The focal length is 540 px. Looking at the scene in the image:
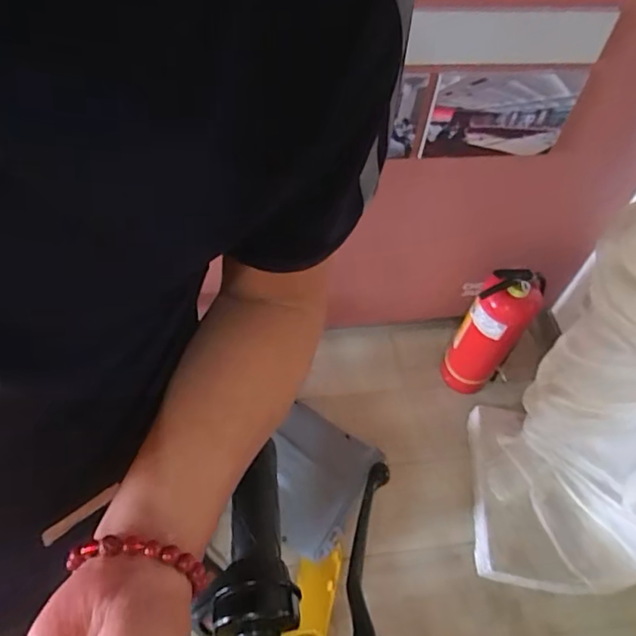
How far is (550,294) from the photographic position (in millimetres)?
1300

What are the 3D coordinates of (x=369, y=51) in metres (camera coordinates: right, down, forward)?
(0.022, -0.117, 0.239)

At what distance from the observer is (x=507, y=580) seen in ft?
3.799

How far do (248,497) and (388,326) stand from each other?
120.3cm

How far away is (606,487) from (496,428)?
301mm

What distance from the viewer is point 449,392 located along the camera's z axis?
1.428 m

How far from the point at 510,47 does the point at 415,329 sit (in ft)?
2.814

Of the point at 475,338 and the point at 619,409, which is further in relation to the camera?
the point at 475,338

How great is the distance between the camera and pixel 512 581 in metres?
1.156

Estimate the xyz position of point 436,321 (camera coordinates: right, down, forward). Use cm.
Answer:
(34.4, 1.0, 157.9)

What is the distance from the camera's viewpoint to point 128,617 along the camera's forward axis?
26.2 cm

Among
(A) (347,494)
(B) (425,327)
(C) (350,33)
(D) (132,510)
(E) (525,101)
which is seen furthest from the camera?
(B) (425,327)

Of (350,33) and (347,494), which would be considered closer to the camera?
(350,33)

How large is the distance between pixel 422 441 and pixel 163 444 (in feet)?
3.598

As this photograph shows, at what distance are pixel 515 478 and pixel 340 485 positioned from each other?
394mm

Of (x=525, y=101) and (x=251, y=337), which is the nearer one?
(x=251, y=337)

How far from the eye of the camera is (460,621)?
114.7 cm

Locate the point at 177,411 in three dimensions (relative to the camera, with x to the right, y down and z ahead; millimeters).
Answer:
(-91, 60, 351)

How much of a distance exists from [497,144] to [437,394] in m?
0.674

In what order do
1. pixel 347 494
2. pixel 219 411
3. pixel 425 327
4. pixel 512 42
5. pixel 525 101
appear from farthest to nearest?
pixel 425 327 → pixel 347 494 → pixel 525 101 → pixel 512 42 → pixel 219 411

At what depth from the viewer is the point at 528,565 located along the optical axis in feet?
3.702

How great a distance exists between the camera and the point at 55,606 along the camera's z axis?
26.9 centimetres

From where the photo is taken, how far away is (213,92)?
0.765ft
